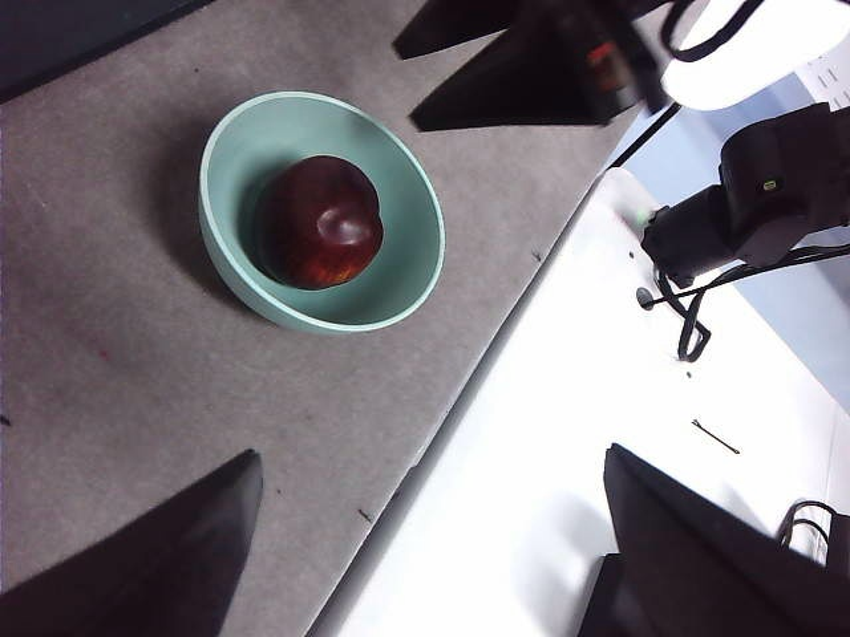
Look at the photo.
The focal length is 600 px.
Input: Identify whether the bowl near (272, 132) is left or right of the gripper in the image.
Output: It's left for the bowl.
Input: Project the fingertip-to-bowl vector onto the approach axis: how long is it? Give it in cm.
Output: Close to 21.4 cm.
Input: How much do I need to move up or down, in my own frame, to center the gripper on the bowl? Give it in cm.
Output: Moving 5.3 cm up aligns it.
